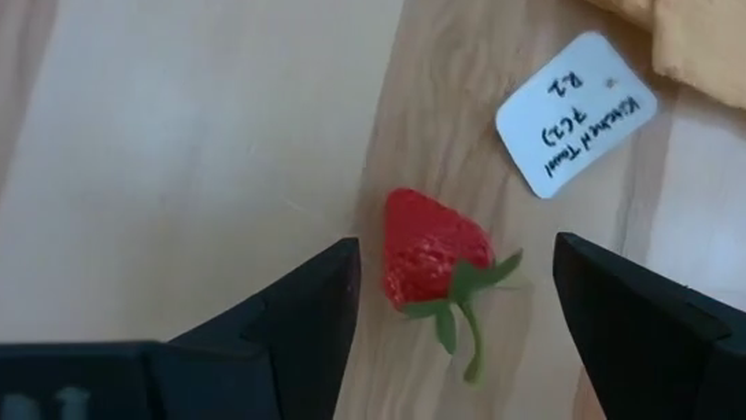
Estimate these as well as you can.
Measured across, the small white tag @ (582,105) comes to 4.7 centimeters.
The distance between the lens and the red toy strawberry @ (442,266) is 11.0 centimeters.
